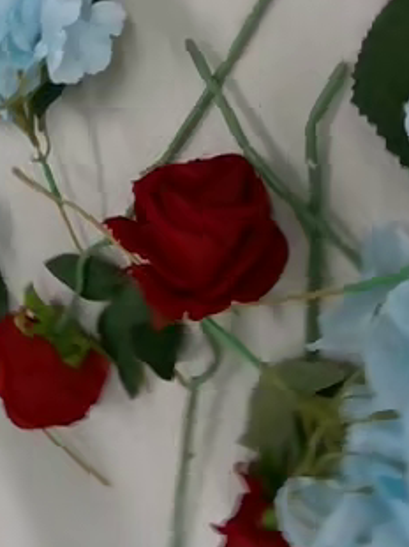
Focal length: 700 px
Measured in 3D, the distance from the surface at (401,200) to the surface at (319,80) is 67 millimetres.
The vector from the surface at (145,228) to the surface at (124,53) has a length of 113 millimetres.
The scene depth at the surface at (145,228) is 339 millimetres.
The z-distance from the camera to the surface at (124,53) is 383 millimetres.
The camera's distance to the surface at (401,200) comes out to 332 millimetres.
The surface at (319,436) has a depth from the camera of 336 millimetres.
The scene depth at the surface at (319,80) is 330 millimetres.
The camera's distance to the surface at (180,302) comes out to 340 millimetres.
